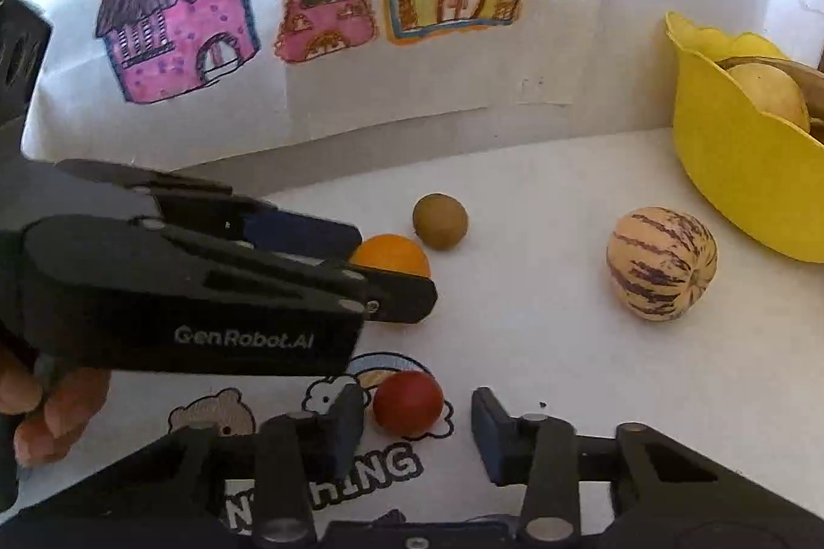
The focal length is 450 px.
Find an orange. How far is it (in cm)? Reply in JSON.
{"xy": [387, 251], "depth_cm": 18.6}
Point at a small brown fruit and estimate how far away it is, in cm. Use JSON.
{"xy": [441, 221], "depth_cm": 21.2}
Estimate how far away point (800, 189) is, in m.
0.170
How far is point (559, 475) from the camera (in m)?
0.071
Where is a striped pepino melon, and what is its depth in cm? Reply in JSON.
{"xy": [663, 257], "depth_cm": 16.8}
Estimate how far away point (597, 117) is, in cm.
29.5
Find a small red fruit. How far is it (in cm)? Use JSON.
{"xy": [407, 407], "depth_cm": 15.3}
